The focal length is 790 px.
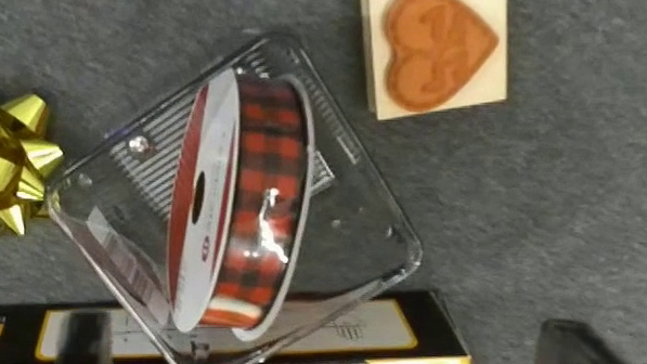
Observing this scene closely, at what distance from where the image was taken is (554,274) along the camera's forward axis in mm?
395

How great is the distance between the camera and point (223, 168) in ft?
0.834

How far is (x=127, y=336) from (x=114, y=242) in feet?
0.189

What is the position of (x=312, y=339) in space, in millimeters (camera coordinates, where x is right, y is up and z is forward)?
(-4, -67, 337)

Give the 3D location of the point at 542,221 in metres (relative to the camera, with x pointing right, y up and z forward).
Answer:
(0.097, -0.019, 0.383)

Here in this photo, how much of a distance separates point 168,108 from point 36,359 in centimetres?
11.8

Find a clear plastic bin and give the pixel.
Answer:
(357,220)

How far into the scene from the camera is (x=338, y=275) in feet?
1.205

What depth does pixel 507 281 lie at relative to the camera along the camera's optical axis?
1.286 ft

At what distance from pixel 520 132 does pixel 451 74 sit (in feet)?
0.188

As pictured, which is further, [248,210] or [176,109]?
[176,109]

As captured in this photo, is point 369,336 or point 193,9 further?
point 369,336

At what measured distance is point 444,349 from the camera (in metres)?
0.338

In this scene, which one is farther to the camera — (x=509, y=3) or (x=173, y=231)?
(x=509, y=3)

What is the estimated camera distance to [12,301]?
35.2 centimetres

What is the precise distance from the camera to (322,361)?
324 millimetres

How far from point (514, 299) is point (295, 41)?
0.166 m

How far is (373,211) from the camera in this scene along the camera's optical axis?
1.183ft
